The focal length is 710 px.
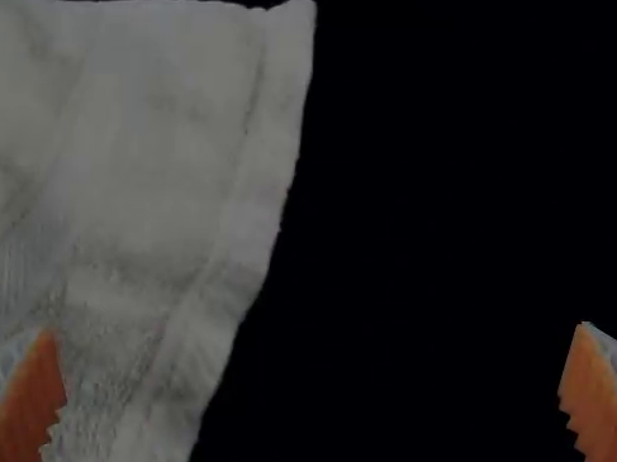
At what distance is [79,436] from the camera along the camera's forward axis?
189 mm

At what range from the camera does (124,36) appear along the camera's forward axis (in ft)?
0.832

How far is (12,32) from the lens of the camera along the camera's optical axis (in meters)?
0.250

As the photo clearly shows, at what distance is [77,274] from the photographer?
215mm

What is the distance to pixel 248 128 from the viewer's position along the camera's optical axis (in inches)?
9.10

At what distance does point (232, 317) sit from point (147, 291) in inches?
1.14

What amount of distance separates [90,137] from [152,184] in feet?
0.108

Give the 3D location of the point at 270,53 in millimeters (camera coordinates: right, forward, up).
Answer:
(-13, 241, 63)

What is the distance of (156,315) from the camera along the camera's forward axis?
20.5cm

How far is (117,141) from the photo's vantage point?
23.6cm

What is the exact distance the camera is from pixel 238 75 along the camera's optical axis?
9.43 inches

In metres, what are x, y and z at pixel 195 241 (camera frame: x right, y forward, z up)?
(-0.035, 0.215, -0.003)

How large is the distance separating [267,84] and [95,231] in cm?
7.7

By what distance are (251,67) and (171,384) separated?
0.113 meters

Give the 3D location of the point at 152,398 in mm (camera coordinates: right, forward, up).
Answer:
(-45, 193, -48)

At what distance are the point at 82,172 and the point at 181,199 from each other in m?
0.040

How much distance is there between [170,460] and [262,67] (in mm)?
135

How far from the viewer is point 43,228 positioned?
22.4 cm
